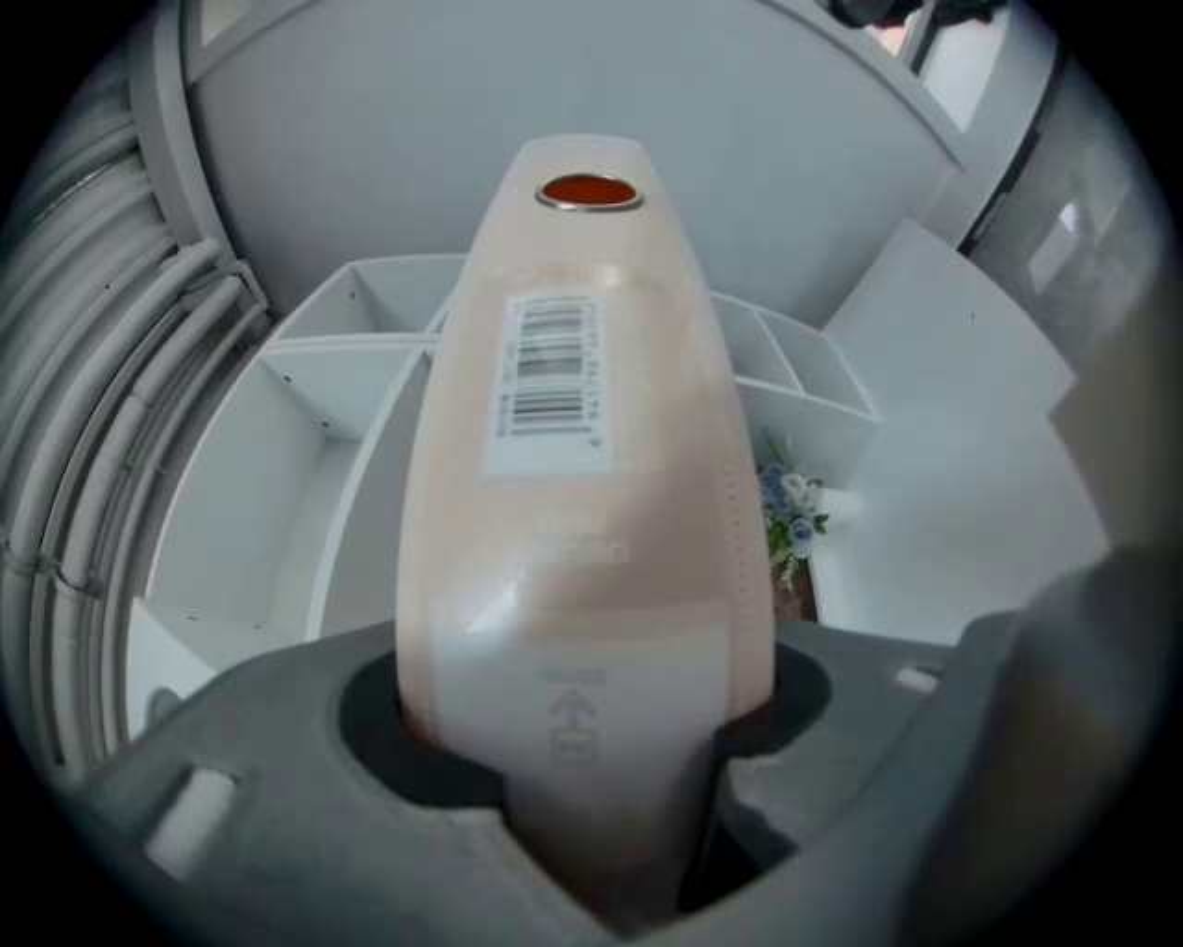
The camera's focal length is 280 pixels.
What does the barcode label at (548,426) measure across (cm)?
3.2 cm or so.
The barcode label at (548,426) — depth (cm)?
7.3 cm, roughly.
